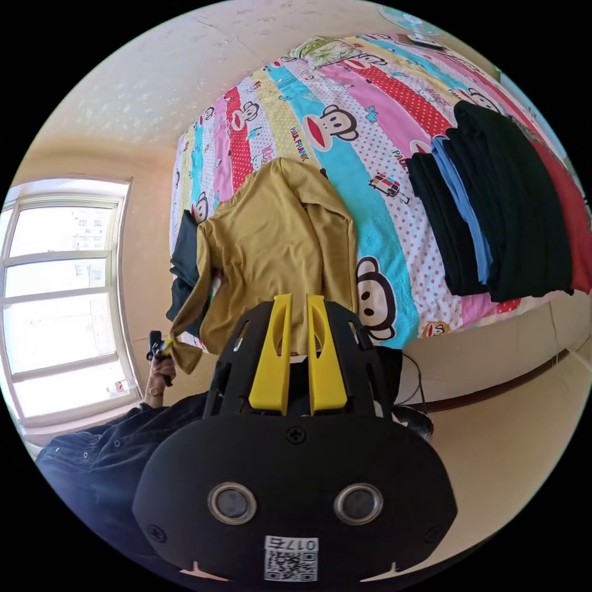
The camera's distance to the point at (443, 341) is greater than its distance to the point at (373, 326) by 421 mm.
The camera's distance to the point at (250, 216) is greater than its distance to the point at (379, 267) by 167 mm.
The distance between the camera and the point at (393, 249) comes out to 374 mm.
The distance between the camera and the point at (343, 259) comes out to 424 mm.
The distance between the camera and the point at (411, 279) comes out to 357 mm.
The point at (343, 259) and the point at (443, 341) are 970 mm apart.
